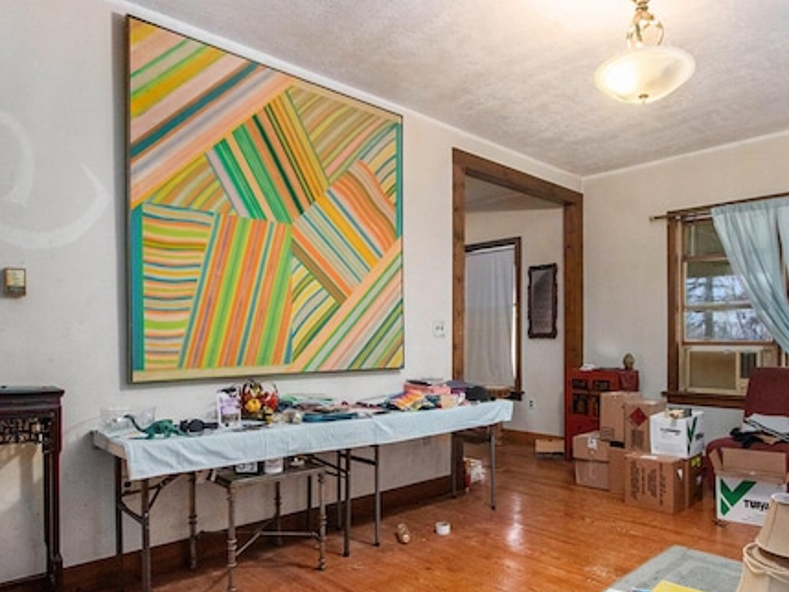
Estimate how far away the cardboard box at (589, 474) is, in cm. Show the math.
Endpoints: (574, 474), (609, 474)
Actual span ~ 28.6 cm
Span in the image = 609 - 574 = 35 px
Focal length ~ 560 px
Depth = focal length * actual span / span in the image = 560 * 28.6 / 35 = 457.6 cm
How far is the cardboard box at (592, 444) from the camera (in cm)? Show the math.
Endpoints: (572, 446), (609, 446)
Actual span ~ 31.0 cm
Span in the image = 609 - 572 = 37 px
Depth = focal length * actual span / span in the image = 560 * 31.0 / 37 = 469.2 cm
